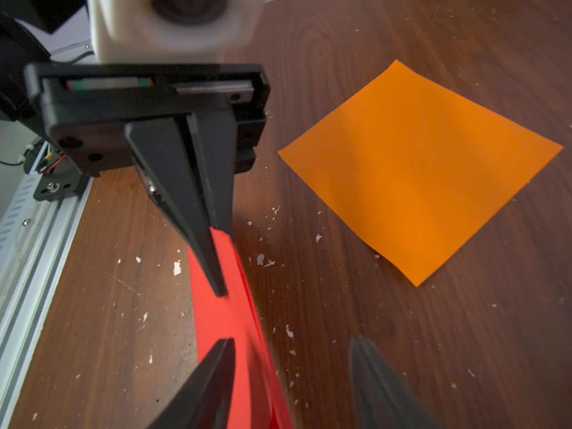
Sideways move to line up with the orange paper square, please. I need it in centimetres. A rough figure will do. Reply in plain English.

Best guess: 13 centimetres right.

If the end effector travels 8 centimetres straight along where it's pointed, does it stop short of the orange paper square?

Yes.

